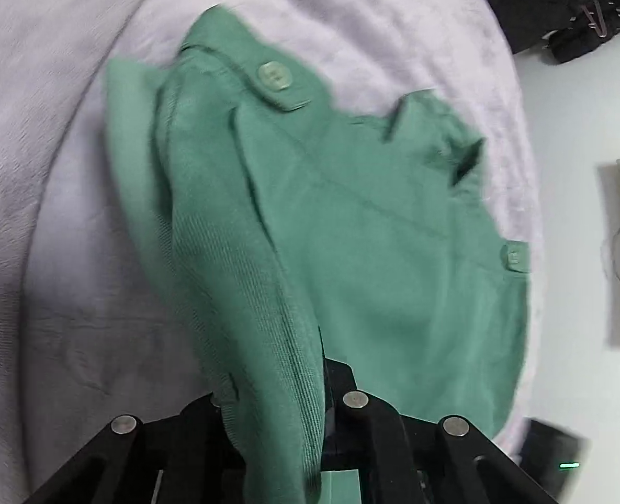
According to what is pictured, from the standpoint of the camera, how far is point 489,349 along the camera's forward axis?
0.36m

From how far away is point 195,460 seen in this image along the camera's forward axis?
5.7cm

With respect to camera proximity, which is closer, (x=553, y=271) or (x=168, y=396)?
(x=168, y=396)

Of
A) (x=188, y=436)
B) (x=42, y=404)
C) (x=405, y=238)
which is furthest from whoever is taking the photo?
(x=405, y=238)

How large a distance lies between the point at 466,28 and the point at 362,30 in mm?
517

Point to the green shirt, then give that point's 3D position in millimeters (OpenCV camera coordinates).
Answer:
(341, 219), at (20, -21, 209)

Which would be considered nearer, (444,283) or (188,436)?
(188,436)

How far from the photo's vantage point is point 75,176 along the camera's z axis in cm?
12.2

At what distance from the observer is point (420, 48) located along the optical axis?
1.082ft

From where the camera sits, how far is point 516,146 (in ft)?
1.85

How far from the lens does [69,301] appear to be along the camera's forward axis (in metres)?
0.12

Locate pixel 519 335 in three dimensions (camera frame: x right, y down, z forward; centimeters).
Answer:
(29.4, 11.5, 37.4)

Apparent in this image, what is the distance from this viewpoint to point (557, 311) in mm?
1026

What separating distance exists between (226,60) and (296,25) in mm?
108

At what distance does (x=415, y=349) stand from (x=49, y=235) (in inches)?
10.45

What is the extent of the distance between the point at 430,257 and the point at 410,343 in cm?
7.5

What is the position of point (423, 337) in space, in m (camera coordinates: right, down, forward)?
(0.097, 0.072, 0.258)

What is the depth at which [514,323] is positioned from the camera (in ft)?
1.23
